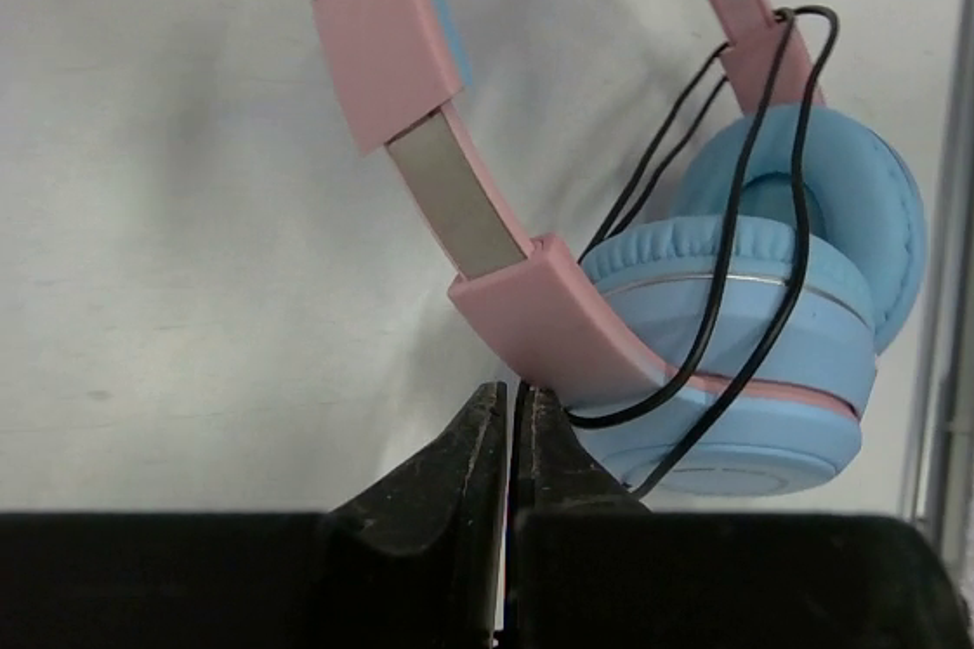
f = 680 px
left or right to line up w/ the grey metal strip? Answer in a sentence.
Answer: In the photo, the grey metal strip is found to the left of the gripper.
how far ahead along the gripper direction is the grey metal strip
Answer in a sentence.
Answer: Only counting the approach direction, the grey metal strip is forward of the fingertip plane by 0.014 metres.
